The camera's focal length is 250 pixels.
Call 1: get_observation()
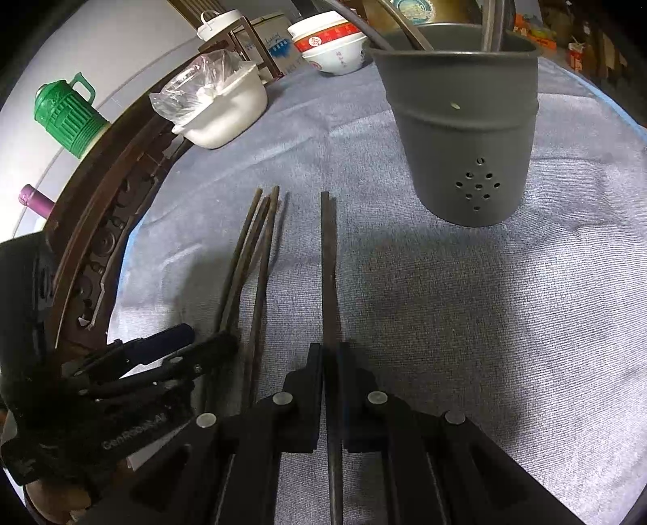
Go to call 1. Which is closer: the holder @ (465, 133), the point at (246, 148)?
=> holder @ (465, 133)
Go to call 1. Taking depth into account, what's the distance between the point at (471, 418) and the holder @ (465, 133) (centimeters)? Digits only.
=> 12.3
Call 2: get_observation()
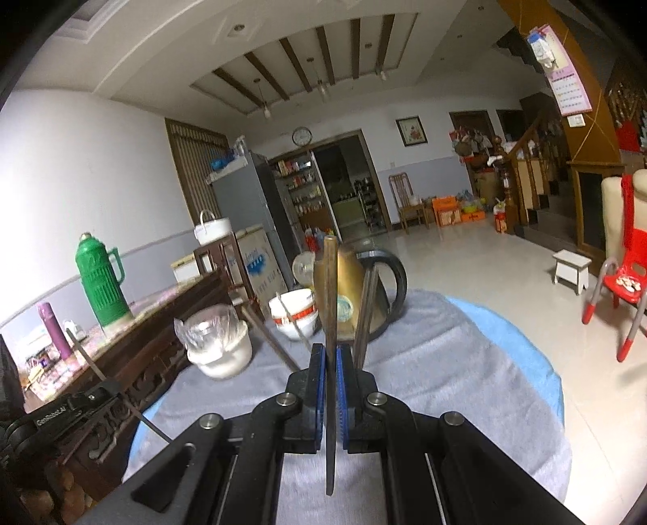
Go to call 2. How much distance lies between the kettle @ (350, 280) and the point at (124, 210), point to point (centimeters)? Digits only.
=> 199.3
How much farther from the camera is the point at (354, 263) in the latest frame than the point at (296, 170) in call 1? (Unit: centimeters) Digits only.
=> 29.8
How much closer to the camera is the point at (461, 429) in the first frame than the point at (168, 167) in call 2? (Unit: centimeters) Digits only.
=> 197.2
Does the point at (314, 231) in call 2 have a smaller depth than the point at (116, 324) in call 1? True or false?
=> False.
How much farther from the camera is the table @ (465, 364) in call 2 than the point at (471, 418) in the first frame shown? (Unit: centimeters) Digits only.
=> 28.0
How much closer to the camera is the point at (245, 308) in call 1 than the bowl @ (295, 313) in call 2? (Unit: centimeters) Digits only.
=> 41.8
